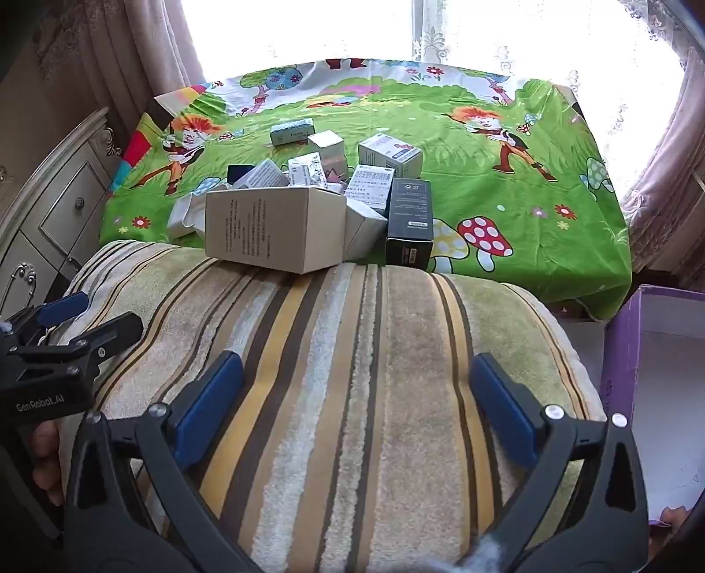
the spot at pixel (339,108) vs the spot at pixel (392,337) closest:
the spot at pixel (392,337)
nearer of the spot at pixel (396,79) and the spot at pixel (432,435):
the spot at pixel (432,435)
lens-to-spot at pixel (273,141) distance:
0.383 m
